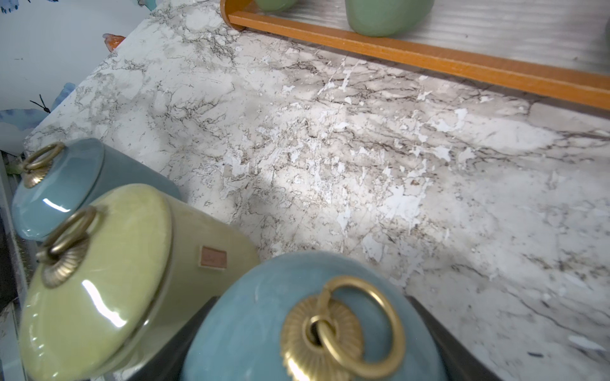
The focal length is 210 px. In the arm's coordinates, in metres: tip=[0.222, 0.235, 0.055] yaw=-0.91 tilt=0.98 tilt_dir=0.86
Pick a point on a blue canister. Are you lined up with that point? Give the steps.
Blue canister: pixel (71, 172)
Spot straight below the gripper: (307, 310)
Error right in the image ≈ -0.152 m
Error up in the image ≈ 0.073 m
Image right, in the arm's axes = (cos(yaw), sin(yaw)) = (cos(-0.91), sin(-0.91)) = (0.614, -0.790)
Image up, in the arm's axes = (-sin(yaw), cos(yaw)) = (0.790, 0.614)
Move = error right * image right + error up * image up = -0.152 * (0.614, -0.790) + 0.073 * (0.790, 0.614) = (-0.036, 0.165) m
Goal = tip + move = (0.222, 0.235) + (-0.036, 0.165) = (0.186, 0.400) m
Distance to move = sqrt((-0.036)^2 + 0.165^2) = 0.169 m
Lined up (within 0.02 m)? 0.169 >= 0.02, so no
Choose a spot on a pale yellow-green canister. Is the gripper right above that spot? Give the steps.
Pale yellow-green canister: pixel (136, 261)
Spot straight below the gripper: (307, 310)
Error right in the image ≈ -0.059 m
Error up in the image ≈ 0.015 m
Image right, in the arm's axes = (cos(yaw), sin(yaw)) = (cos(-0.91), sin(-0.91)) = (0.614, -0.790)
Image up, in the arm's axes = (-sin(yaw), cos(yaw)) = (0.790, 0.614)
Move = error right * image right + error up * image up = -0.059 * (0.614, -0.790) + 0.015 * (0.790, 0.614) = (-0.024, 0.056) m
Goal = tip + move = (0.222, 0.235) + (-0.024, 0.056) = (0.198, 0.291) m
Distance to move = sqrt((-0.024)^2 + 0.056^2) = 0.061 m
Lined up (within 0.02 m)? 0.061 >= 0.02, so no
